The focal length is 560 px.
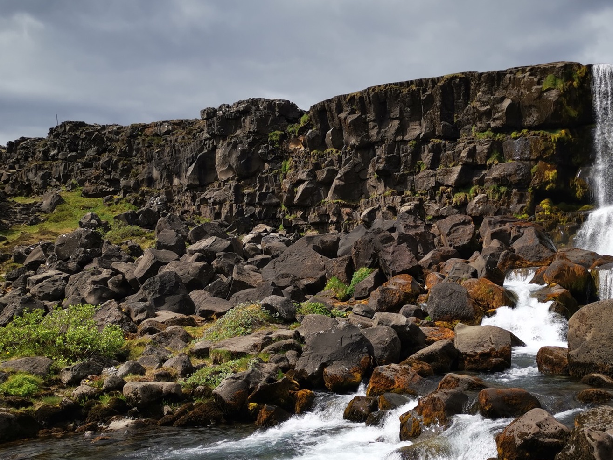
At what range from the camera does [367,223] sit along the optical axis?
49418mm

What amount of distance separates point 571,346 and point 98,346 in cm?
1487

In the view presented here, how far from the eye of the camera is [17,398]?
15209 millimetres

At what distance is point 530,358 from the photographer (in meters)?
17.6

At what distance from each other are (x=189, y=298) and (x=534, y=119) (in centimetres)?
3037

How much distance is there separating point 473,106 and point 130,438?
133 feet

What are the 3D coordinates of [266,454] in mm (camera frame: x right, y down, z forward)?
(-846, 4765, 11794)

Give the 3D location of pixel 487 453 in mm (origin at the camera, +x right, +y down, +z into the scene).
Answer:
(3256, 4021, 9685)

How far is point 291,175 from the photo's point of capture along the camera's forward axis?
58404 mm

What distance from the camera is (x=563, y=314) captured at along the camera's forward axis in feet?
68.4

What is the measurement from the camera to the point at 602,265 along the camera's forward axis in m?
23.5

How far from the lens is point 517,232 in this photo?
104 feet

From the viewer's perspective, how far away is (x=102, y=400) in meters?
15.5

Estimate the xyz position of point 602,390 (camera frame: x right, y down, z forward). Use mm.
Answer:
(7061, 3817, 12669)

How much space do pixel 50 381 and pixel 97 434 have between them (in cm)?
329

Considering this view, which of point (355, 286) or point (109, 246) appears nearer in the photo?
point (355, 286)

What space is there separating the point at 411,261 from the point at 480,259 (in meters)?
3.45

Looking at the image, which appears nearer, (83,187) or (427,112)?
(427,112)

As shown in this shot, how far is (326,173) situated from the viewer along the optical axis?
55.1m

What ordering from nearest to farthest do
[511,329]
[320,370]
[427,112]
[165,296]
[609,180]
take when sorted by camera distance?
[320,370]
[511,329]
[165,296]
[609,180]
[427,112]

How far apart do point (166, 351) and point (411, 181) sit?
34.3m

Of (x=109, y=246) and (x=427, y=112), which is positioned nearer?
(x=109, y=246)

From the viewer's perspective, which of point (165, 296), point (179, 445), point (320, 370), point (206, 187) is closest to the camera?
point (179, 445)
